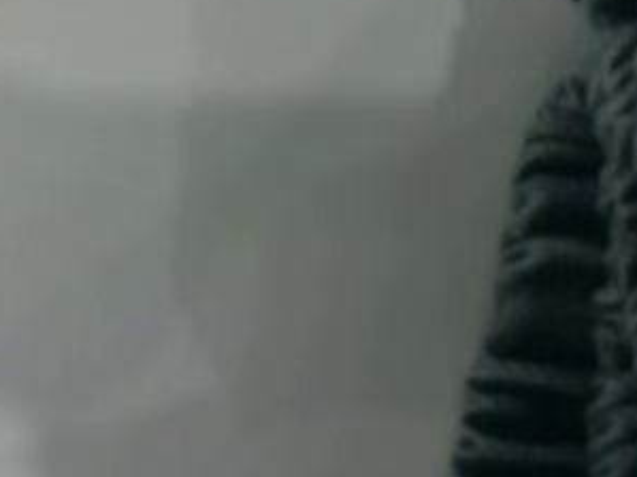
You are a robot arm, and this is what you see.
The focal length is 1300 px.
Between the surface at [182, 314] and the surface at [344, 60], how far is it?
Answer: 4.3 cm
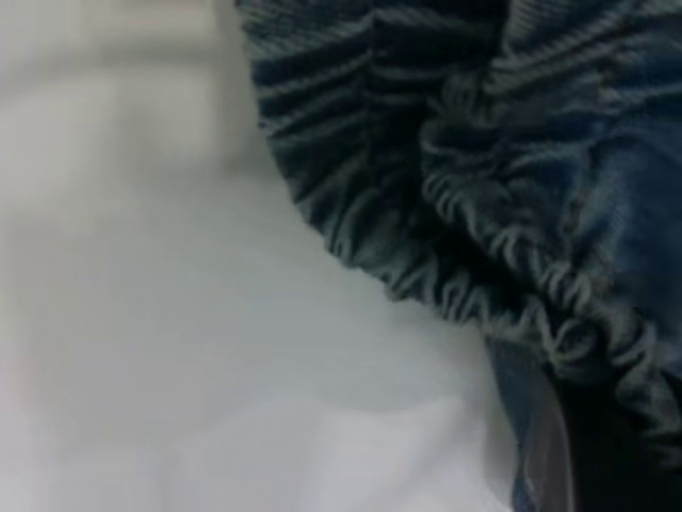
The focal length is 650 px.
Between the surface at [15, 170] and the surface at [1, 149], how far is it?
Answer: 0.5 cm
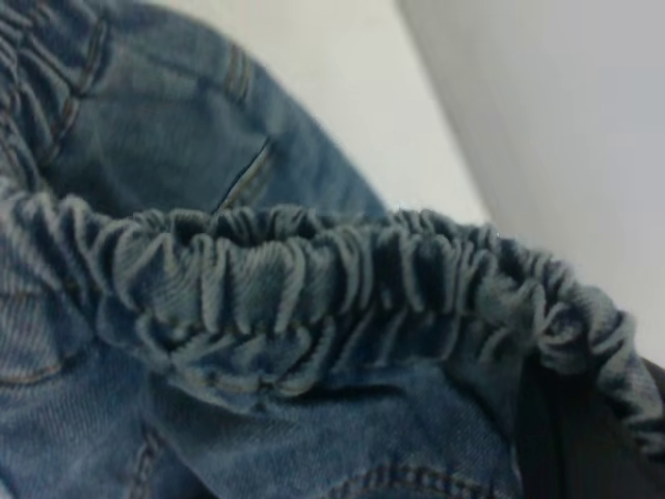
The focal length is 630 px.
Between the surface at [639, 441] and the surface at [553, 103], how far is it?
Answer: 37.1 cm
